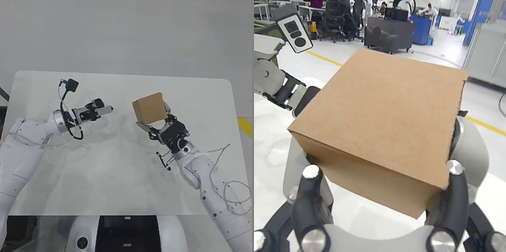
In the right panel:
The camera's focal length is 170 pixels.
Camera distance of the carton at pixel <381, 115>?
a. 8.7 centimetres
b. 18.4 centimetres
a. 8.7 centimetres

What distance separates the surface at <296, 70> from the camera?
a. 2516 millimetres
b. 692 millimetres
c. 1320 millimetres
a. 2516 millimetres

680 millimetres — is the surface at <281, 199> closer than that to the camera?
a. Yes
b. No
a. Yes

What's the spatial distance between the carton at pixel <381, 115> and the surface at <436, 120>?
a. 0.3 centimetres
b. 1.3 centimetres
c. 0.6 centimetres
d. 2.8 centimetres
d. 2.8 centimetres

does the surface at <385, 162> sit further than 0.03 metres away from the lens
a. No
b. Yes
b. Yes

